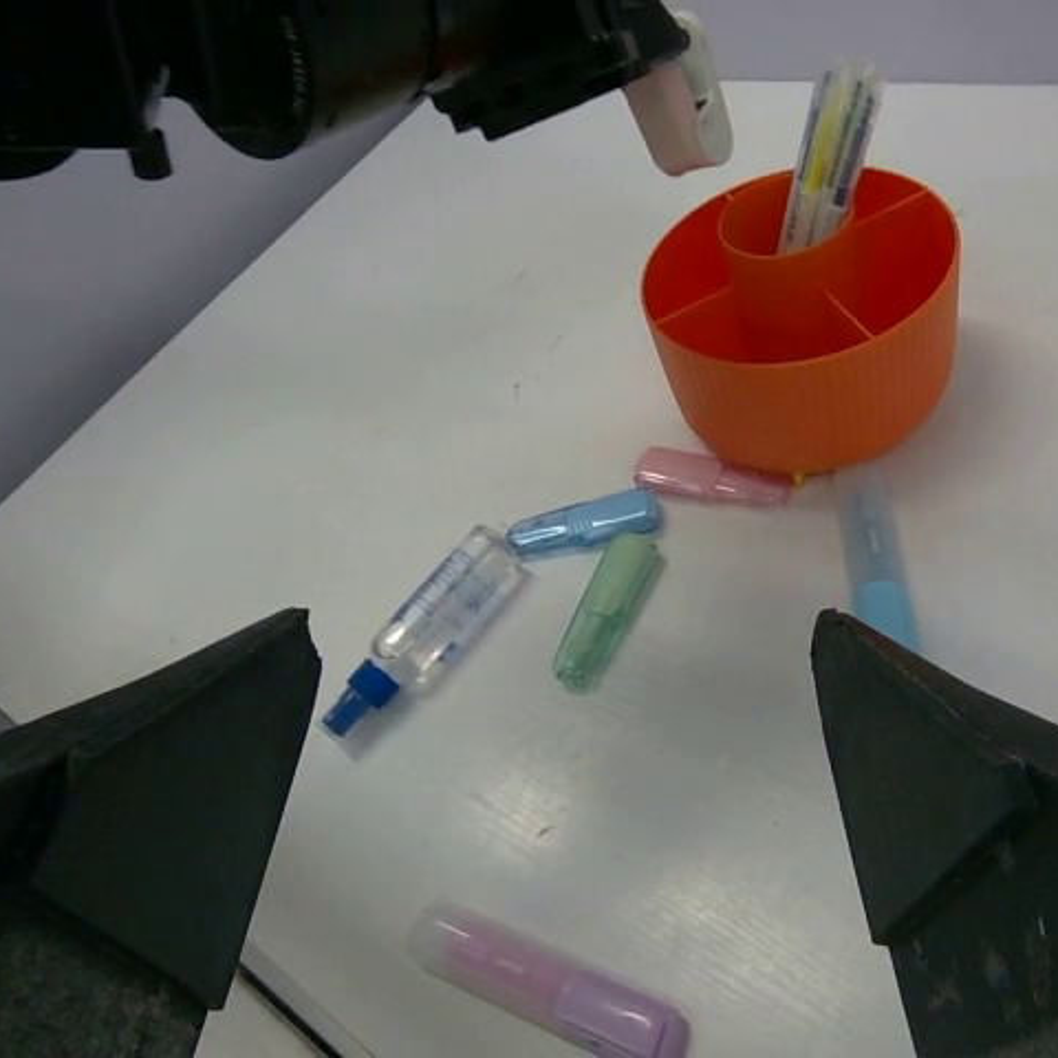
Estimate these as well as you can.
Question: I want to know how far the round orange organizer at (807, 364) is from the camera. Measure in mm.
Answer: about 364 mm

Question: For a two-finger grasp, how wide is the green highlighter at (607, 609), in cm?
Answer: about 2.7 cm

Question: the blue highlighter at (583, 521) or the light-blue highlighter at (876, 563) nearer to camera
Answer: the light-blue highlighter

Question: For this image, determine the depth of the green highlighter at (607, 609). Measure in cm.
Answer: about 42.3 cm

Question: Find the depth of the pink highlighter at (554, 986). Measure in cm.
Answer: about 33.4 cm

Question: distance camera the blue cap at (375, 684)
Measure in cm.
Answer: about 42.6 cm

